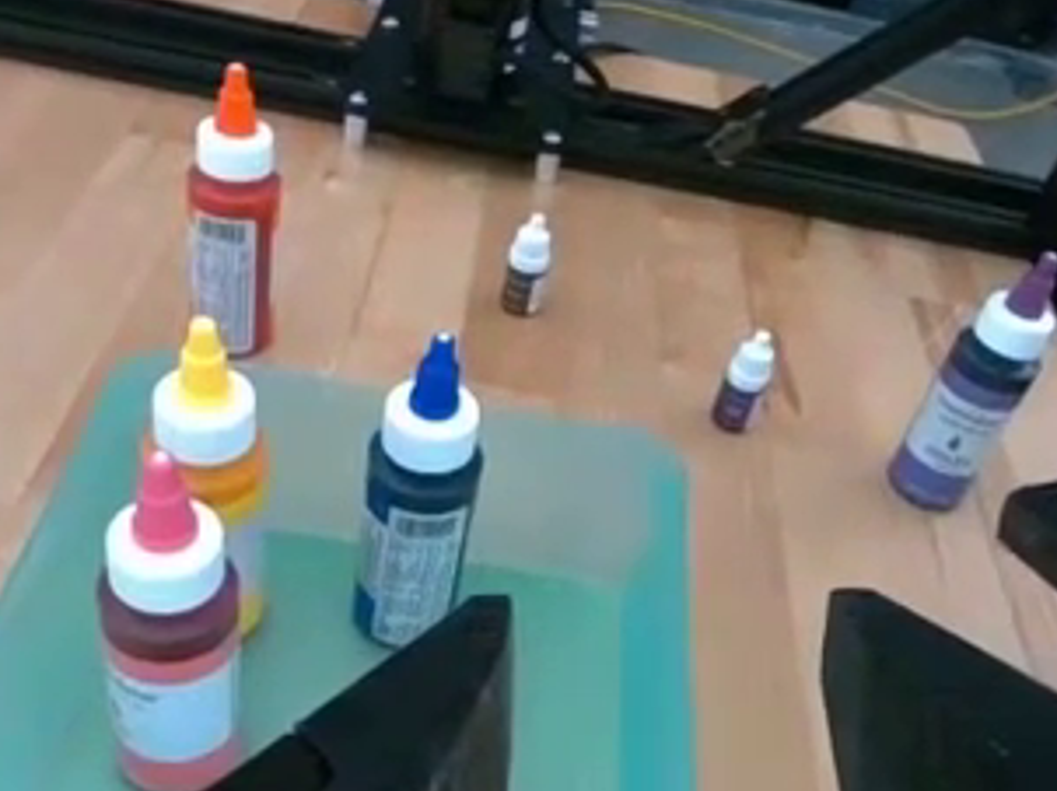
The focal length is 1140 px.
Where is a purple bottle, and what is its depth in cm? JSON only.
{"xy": [978, 411], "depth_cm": 45.6}
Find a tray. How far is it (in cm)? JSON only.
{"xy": [666, 757], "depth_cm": 36.6}
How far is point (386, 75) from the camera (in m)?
0.630
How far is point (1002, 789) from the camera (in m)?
0.071
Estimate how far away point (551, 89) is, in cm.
64.7
